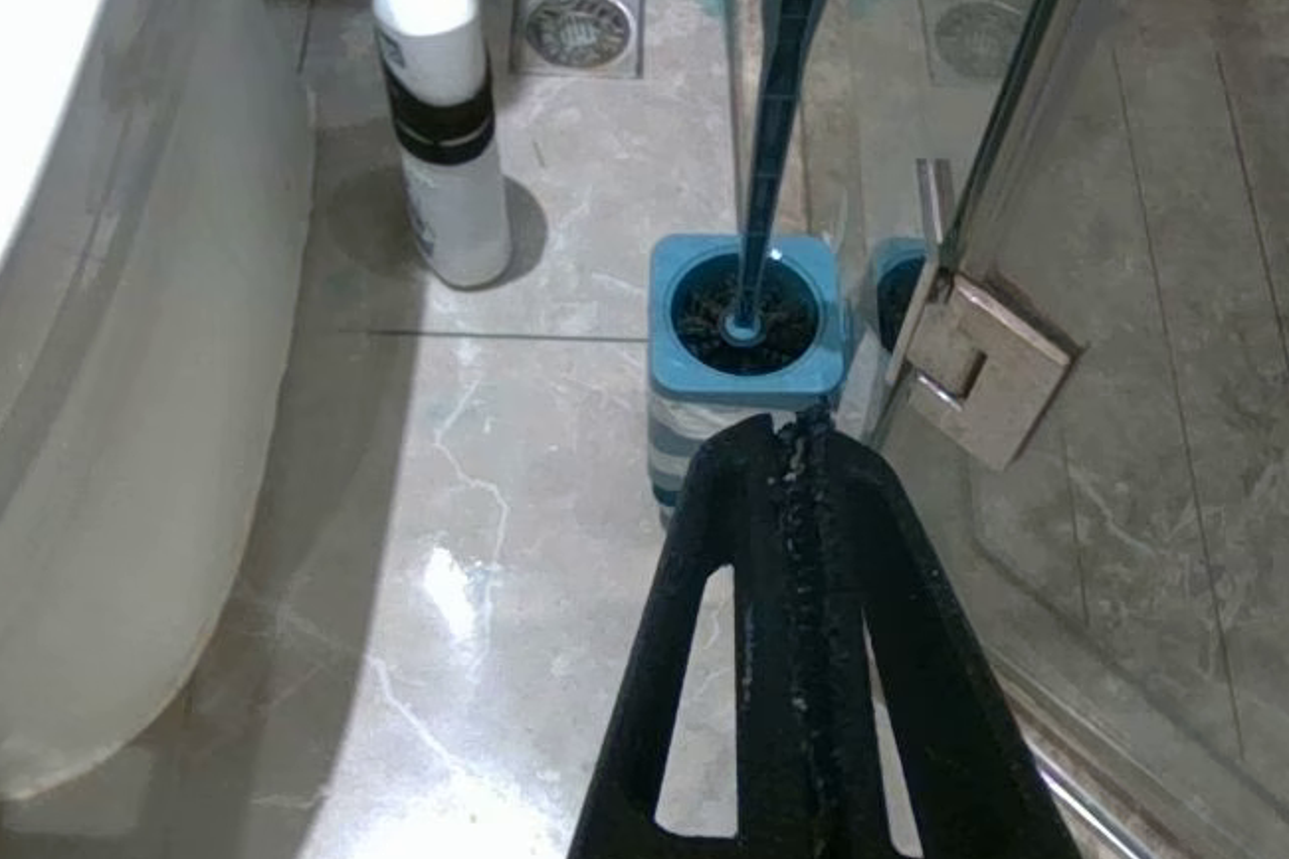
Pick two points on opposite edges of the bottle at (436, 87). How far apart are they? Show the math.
Physical size ≈ 5.5 cm
Edge pixels: (389, 95), (489, 80)
Size in pixels = sqrt((489 - 389)^2 + (95 - 80)^2) = 101 px
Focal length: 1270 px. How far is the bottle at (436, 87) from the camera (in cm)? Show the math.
Distance from the camera = focal length * physical size / size in pixels = 1270 * 5.5 / 101 = 69.2 cm
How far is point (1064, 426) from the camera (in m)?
0.48
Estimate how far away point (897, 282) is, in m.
0.53
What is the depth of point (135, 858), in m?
0.68
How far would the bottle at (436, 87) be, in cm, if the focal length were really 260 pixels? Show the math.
Distance from the camera = focal length * physical size / size in pixels = 260 * 5.5 / 101 = 14.2 cm
